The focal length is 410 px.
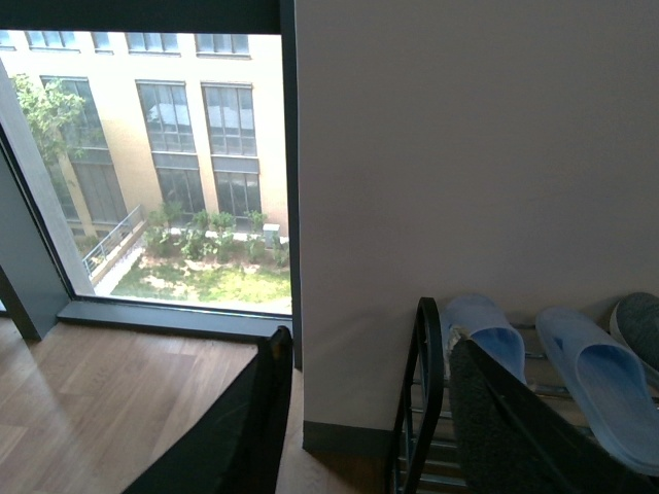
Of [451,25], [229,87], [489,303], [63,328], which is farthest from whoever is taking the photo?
[63,328]

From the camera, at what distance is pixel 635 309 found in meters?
0.587

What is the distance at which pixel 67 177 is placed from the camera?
3.503 feet

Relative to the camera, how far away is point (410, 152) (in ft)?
1.683

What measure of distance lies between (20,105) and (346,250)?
902mm

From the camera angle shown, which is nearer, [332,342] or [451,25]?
[451,25]

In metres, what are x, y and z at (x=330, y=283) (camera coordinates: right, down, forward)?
(0.001, 0.048, 0.646)

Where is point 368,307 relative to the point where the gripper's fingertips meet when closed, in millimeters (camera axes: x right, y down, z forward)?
(54, 66, 562)

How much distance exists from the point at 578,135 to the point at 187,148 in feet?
2.594

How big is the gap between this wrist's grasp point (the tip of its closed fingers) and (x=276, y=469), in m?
0.036

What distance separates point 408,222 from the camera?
0.569 metres

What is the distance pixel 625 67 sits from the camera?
0.440 m

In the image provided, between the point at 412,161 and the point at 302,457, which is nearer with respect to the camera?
the point at 412,161

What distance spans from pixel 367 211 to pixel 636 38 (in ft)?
1.133

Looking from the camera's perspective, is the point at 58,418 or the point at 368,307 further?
the point at 58,418

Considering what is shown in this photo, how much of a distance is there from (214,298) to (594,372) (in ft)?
3.249

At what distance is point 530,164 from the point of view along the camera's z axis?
50.8cm

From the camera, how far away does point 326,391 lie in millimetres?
800

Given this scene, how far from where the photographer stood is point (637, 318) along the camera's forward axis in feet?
1.879

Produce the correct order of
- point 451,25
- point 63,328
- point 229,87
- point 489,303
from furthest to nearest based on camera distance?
point 63,328 > point 229,87 > point 489,303 > point 451,25

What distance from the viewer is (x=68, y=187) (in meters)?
1.085

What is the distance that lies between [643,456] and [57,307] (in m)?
1.467

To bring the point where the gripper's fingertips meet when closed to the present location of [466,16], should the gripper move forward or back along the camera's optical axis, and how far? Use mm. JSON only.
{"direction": "forward", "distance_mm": 322}

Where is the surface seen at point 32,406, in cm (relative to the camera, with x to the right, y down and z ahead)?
(-77.8, 40.2, 106.8)

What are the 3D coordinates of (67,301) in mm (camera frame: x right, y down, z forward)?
(-847, 156, 1319)

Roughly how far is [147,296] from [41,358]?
341 mm

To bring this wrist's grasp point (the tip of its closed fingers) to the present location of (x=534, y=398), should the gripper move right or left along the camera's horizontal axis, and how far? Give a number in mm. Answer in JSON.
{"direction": "right", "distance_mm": 28}
